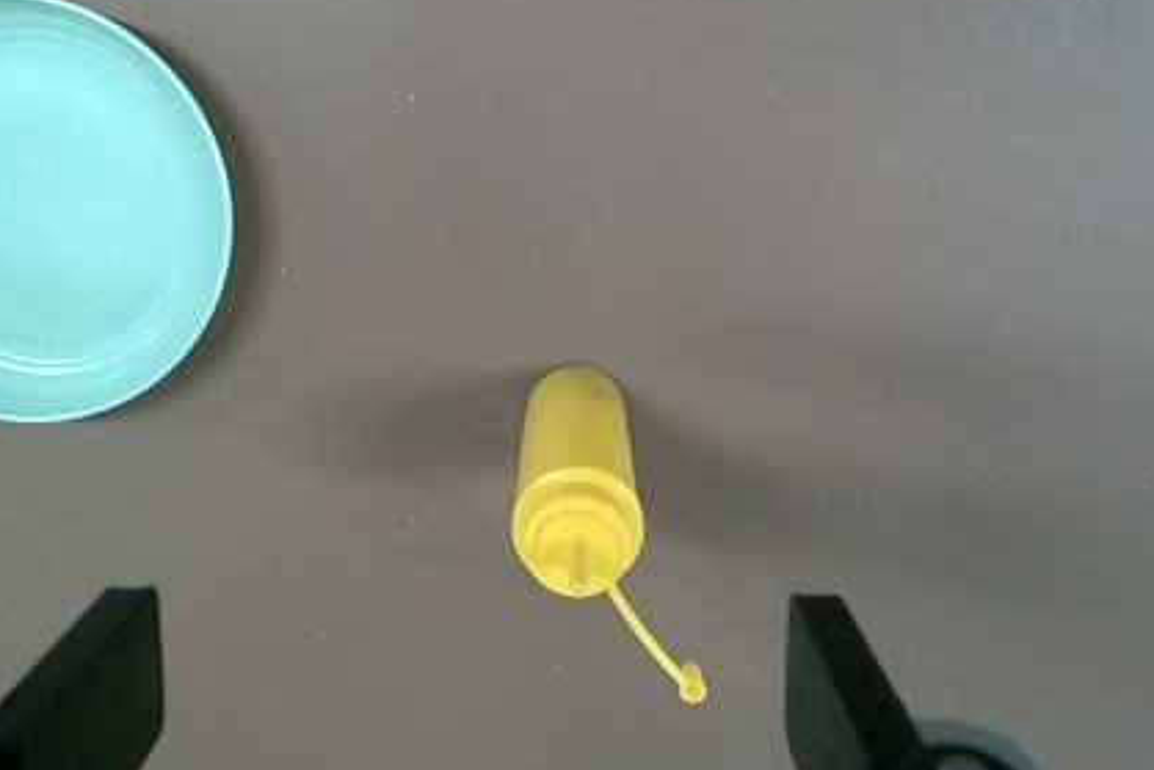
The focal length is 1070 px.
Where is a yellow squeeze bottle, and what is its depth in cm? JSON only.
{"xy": [581, 520], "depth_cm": 37.4}
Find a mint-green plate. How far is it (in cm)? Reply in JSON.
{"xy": [15, 208], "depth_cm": 50.0}
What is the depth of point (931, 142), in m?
0.494
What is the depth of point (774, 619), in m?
0.535
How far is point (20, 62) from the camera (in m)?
0.485
